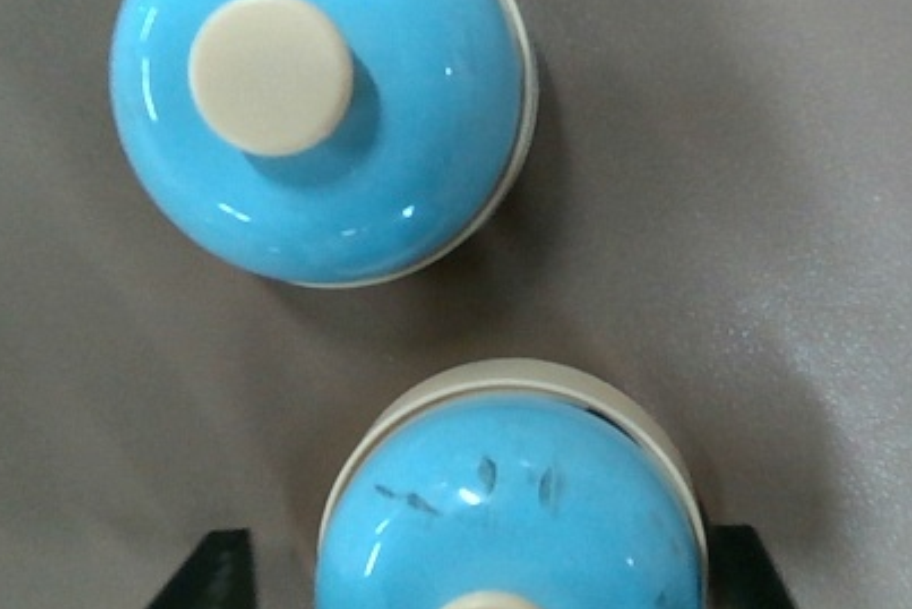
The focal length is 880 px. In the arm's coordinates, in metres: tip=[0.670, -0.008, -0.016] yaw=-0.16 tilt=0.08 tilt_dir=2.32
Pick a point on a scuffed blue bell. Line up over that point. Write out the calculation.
Scuffed blue bell: pixel (508, 589)
Where the gripper would land: (481, 551)
Offset right in the picture ≈ 0.010 m
Offset up in the picture ≈ 0.018 m (measured in the arm's xy plane; from this camera angle, the point appears below the landing spot)
Picture right, in the arm's axes = (cos(yaw), sin(yaw)) = (cos(-0.16), sin(-0.16)) = (0.987, -0.159)
Picture up, in the arm's axes = (-sin(yaw), cos(yaw)) = (0.159, 0.987)
Move = offset right × picture right + offset up × picture up = 0.010 × (0.987, -0.159) + 0.018 × (0.159, 0.987) = (0.013, 0.016) m
New position = tip + move = (0.670, -0.008) + (0.013, 0.016) = (0.683, 0.008) m
Distance to move = √(0.013² + 0.016²) = 0.021 m
Lined up already (within 0.02 m)? 0.021 ≥ 0.02, so no
